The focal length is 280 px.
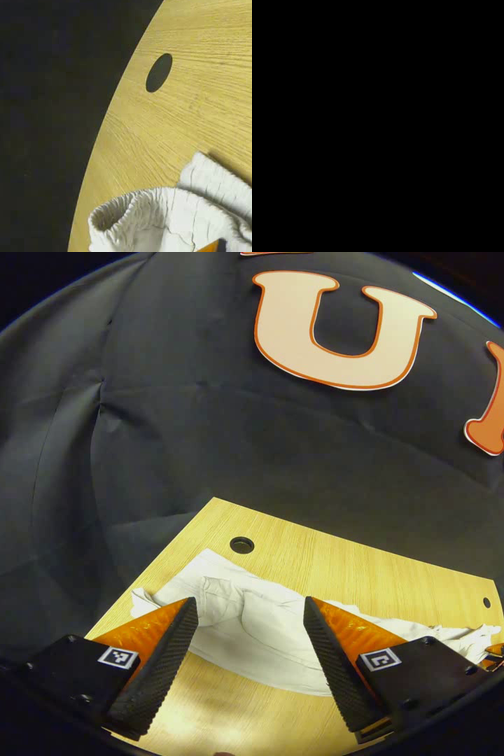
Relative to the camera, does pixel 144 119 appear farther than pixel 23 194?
No

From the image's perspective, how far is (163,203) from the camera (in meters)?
0.189

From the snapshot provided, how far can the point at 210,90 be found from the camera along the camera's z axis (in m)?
0.234

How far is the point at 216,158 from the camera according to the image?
19.9cm

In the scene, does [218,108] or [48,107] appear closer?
[218,108]

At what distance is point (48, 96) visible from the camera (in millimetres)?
459

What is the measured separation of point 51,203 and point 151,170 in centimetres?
31.0

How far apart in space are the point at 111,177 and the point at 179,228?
0.220 meters

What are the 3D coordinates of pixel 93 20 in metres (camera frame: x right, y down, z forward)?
(-0.071, -0.196, 0.446)

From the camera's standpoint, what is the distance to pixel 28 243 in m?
0.519

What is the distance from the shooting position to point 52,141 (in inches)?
19.17

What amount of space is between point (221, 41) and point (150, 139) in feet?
0.467

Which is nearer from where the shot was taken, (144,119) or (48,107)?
(144,119)

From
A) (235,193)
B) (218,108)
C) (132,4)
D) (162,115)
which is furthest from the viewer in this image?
(132,4)

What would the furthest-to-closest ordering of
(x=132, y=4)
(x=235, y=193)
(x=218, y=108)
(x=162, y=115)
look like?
(x=132, y=4) → (x=162, y=115) → (x=218, y=108) → (x=235, y=193)

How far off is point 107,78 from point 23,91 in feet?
0.507

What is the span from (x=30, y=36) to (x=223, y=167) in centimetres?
38.2

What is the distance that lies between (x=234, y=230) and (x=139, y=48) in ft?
1.376

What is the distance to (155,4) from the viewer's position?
47.8 centimetres

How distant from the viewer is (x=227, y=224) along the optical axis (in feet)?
0.433

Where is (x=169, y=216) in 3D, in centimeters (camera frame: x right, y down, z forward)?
(2.7, 7.1, 18.6)

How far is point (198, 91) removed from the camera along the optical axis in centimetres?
25.3

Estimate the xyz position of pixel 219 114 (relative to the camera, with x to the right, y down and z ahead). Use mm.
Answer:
(74, -11, 213)
